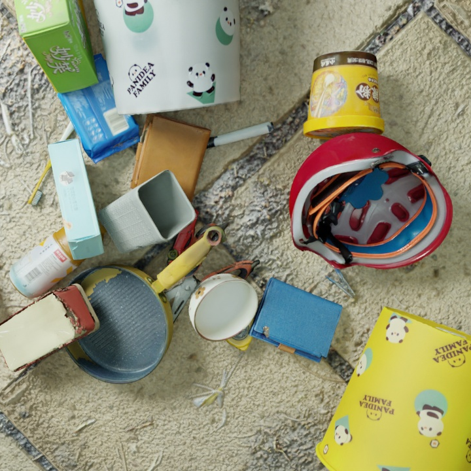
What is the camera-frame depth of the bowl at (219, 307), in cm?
96.1
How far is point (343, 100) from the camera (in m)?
0.852
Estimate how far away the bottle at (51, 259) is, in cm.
98.1
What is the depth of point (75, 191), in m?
0.899
